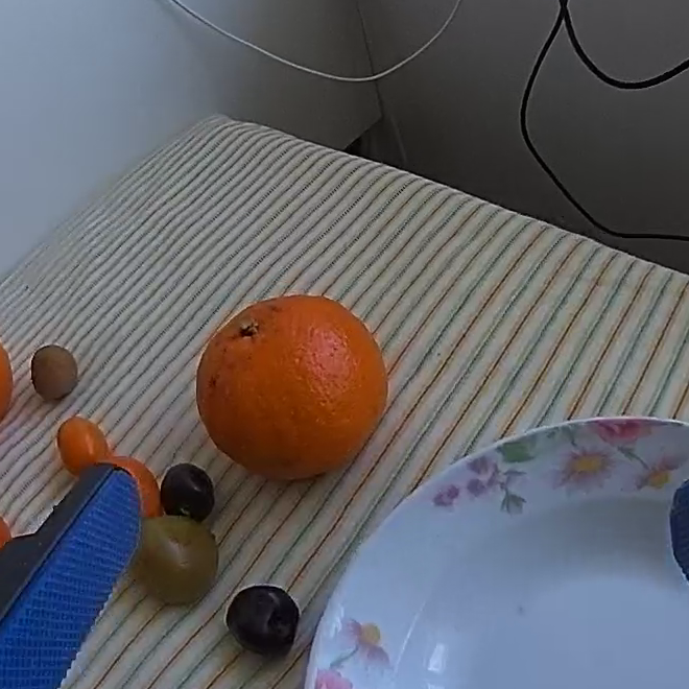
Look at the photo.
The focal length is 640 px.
(1) To describe the dark fruit located at (260, 614) compared to the large orange located at (289, 387) in real life, which word is accurate, smaller or bigger?
Solution: Smaller.
(2) If the large orange located at (289, 387) were laid flat and centered on top of the dark fruit located at (260, 614), would it overhang the edges?
Solution: Yes.
